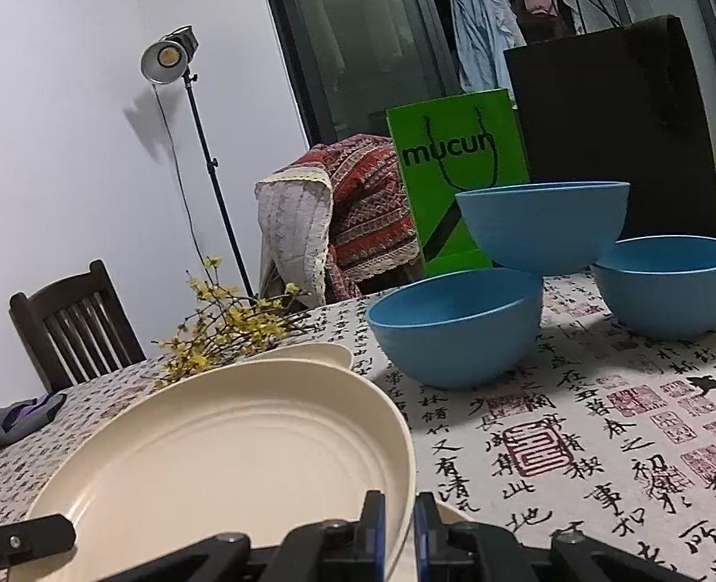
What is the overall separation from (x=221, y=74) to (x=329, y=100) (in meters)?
0.514

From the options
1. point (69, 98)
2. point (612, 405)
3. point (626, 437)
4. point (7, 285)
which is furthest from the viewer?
point (69, 98)

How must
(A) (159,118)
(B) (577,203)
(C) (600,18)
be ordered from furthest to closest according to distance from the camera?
(C) (600,18) → (A) (159,118) → (B) (577,203)

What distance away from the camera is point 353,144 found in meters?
1.330

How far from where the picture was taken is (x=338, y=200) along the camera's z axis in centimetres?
122.2

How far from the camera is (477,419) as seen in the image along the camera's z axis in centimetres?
33.8

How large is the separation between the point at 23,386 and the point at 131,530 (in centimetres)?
102.8

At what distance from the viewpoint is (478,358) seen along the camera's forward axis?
350 mm

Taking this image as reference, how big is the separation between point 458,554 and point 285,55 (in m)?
2.293

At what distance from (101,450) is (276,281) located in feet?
3.982

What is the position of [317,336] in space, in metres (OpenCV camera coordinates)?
(-0.056, 0.062, 0.667)

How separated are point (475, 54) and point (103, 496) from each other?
292.2 cm

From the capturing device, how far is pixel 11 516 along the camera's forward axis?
0.385 m

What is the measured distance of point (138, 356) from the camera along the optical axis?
1.357m

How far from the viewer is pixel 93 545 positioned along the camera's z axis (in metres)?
0.172

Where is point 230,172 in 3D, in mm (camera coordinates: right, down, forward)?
(-535, -512, 1944)

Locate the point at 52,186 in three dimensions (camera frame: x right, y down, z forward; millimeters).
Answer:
(-914, -360, 1219)

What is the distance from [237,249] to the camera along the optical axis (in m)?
1.975

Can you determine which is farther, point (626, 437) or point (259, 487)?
point (626, 437)

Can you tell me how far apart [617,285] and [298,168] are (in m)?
1.054

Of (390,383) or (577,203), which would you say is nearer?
(577,203)

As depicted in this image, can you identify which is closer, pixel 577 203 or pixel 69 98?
pixel 577 203

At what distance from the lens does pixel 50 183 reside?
1.216 metres
